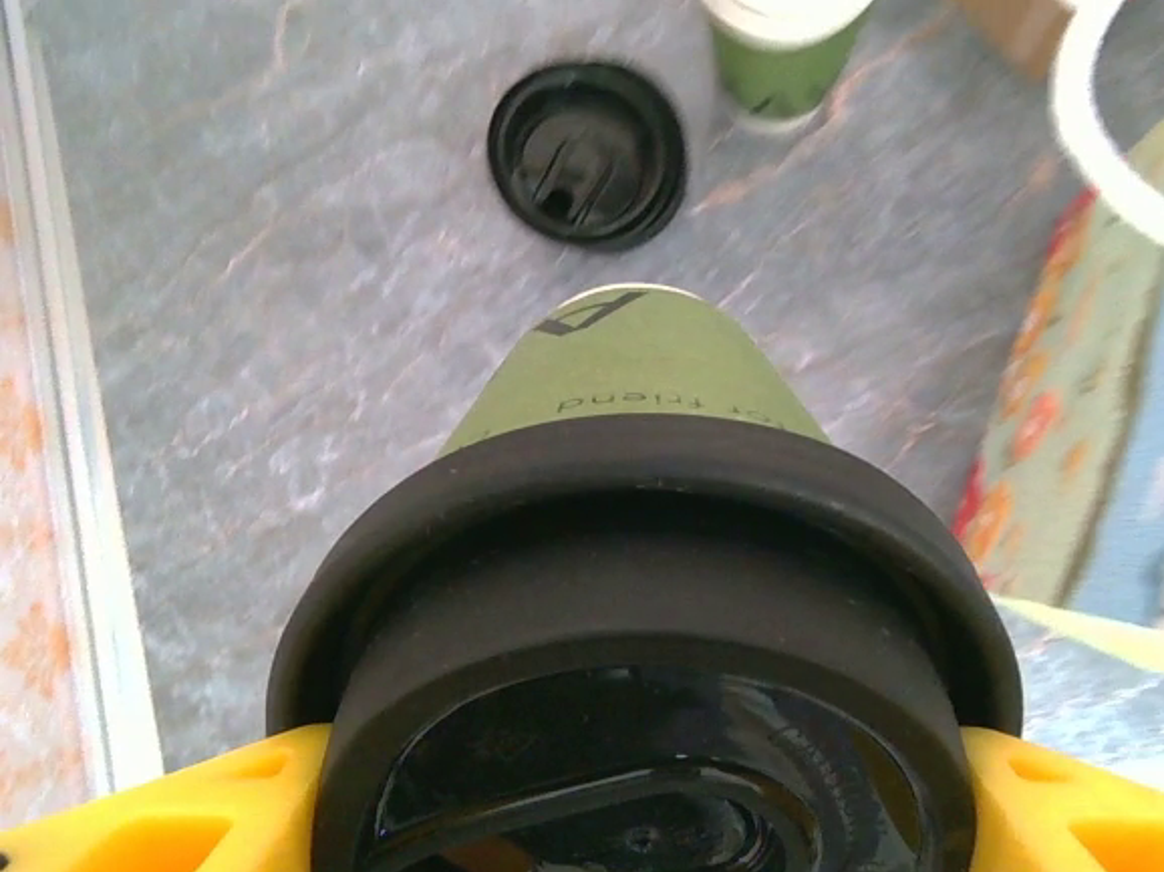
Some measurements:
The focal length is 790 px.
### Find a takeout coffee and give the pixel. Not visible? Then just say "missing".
(x=641, y=498)

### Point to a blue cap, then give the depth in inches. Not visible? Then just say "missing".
missing

